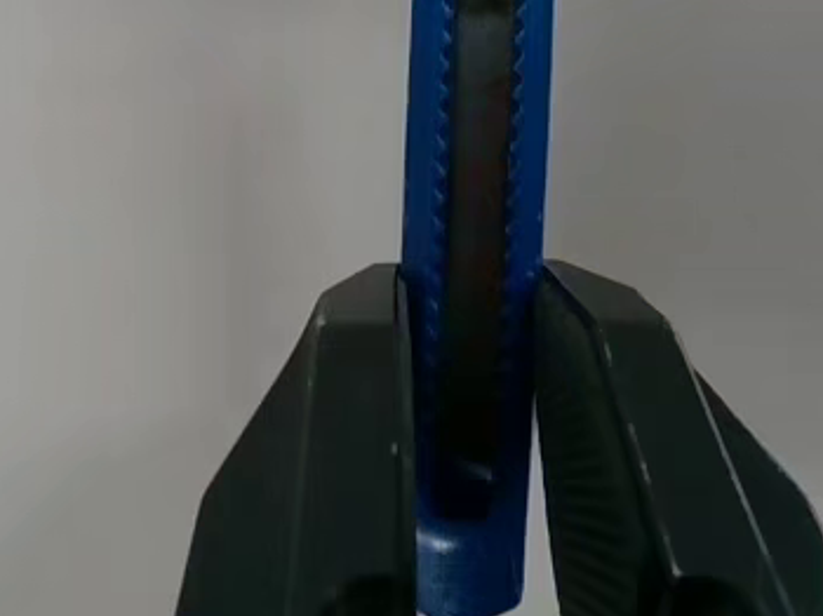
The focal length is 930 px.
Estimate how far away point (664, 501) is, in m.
0.06
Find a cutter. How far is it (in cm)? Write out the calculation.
Location: (483, 27)
Endpoints: (409, 136), (547, 144)
Size in the image = √((547 - 409)² + (144 - 136)²) = 138 px
Actual size ≈ 1.4 cm
Distance = focal length × actual size / size in the image = 930 × 1.4 / 138 = 9.4 cm
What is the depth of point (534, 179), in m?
0.09
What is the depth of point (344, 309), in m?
0.08
